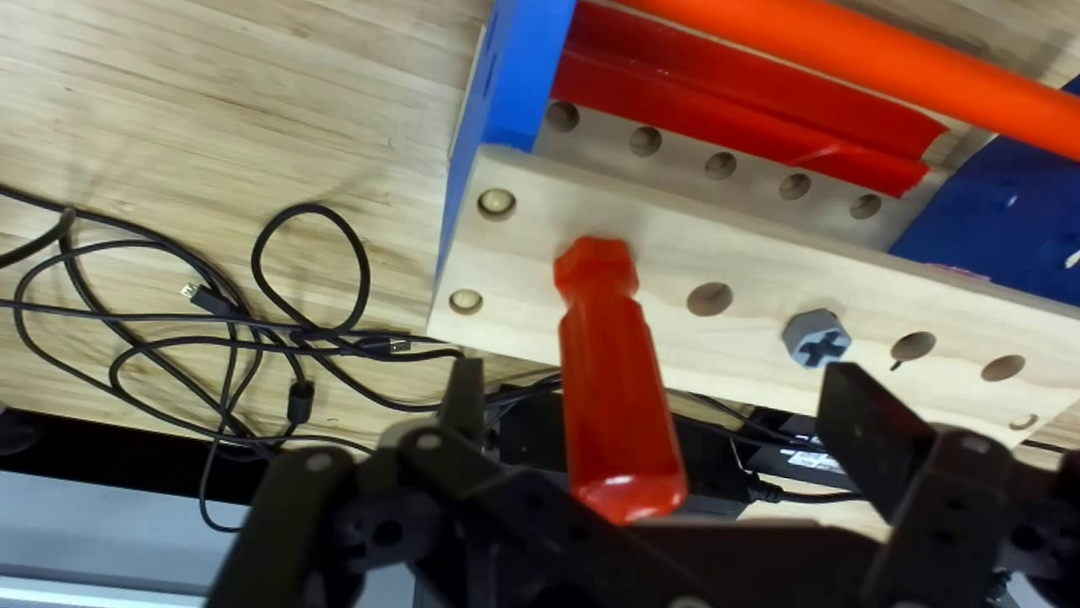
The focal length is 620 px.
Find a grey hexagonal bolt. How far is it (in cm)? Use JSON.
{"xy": [815, 336], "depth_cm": 20.2}
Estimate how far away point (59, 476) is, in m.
0.525
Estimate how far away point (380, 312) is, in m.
0.358
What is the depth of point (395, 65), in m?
0.264
